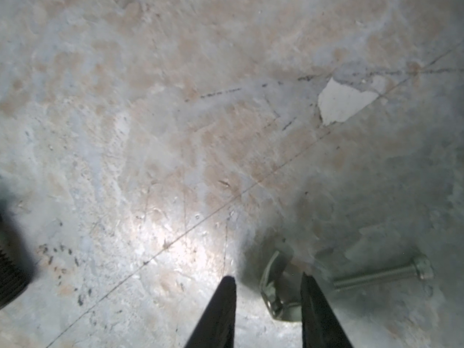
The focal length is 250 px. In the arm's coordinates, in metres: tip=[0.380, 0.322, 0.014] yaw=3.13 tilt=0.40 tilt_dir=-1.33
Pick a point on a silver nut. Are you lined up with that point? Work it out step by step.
Silver nut: at (279, 290)
Where the gripper would land: (263, 278)
Offset right in the image: about 0.006 m
Offset up in the image: about -0.005 m
Image right, in the arm's axes = (cos(yaw), sin(yaw)) = (cos(3.13), sin(3.13)) = (-1.000, 0.012)
Image up, in the arm's axes = (-sin(yaw), cos(yaw)) = (-0.012, -1.000)
Move = offset right * image right + offset up * image up = 0.006 * (-1.000, 0.012) + (-0.005) * (-0.012, -1.000) = (-0.006, 0.005) m
Target = tip + move = (0.380, 0.322) + (-0.006, 0.005) = (0.374, 0.327) m
Distance to move = sqrt((-0.006)^2 + 0.005^2) = 0.008 m
Lined up (within 0.02 m)? 0.008 < 0.02, so yes
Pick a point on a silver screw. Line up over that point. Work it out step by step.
Silver screw: at (383, 274)
Where the gripper would land: (263, 278)
Offset right in the image: about 0.048 m
Offset up in the image: about 0.005 m
Image right, in the arm's axes = (cos(yaw), sin(yaw)) = (cos(3.13), sin(3.13)) = (-1.000, 0.012)
Image up, in the arm's axes = (-sin(yaw), cos(yaw)) = (-0.012, -1.000)
Move = offset right * image right + offset up * image up = 0.048 * (-1.000, 0.012) + 0.005 * (-0.012, -1.000) = (-0.048, -0.004) m
Target = tip + move = (0.380, 0.322) + (-0.048, -0.004) = (0.332, 0.318) m
Distance to move = sqrt((-0.048)^2 + (-0.004)^2) = 0.048 m
Lined up before moving (within 0.02 m)? 0.048 >= 0.02, so no
